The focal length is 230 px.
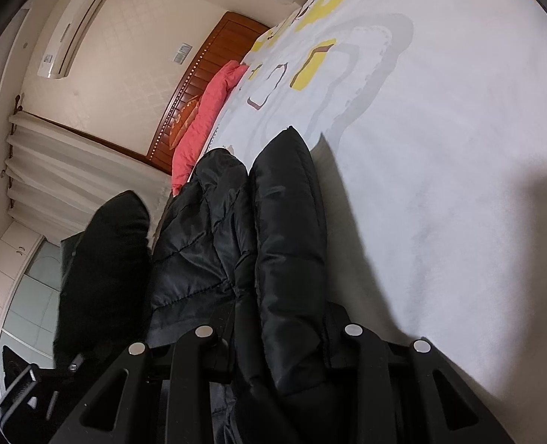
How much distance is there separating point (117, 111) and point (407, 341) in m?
2.15

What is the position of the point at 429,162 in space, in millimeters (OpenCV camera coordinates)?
(66, -26, 79)

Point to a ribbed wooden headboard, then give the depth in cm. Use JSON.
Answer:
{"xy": [217, 55], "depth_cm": 132.0}

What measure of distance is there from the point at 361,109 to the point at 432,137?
0.06 meters

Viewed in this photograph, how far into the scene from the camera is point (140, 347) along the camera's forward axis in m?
0.06

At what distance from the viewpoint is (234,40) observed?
1.26 m

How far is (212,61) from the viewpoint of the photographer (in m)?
1.34

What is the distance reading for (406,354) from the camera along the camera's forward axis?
0.06 meters

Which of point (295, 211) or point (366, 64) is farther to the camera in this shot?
point (366, 64)

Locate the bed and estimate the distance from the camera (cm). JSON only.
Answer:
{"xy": [445, 148], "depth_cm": 7.2}

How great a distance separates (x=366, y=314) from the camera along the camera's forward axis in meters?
0.08

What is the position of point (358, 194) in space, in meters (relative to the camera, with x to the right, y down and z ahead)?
(0.044, -0.015, 0.112)

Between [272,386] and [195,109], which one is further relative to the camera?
[195,109]

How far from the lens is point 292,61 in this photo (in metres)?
0.32

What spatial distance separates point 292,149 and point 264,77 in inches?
17.81

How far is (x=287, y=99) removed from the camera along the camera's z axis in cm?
25.9

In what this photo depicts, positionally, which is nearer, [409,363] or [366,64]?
[409,363]

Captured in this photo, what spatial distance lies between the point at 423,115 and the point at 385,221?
58 millimetres

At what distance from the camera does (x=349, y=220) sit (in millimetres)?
112
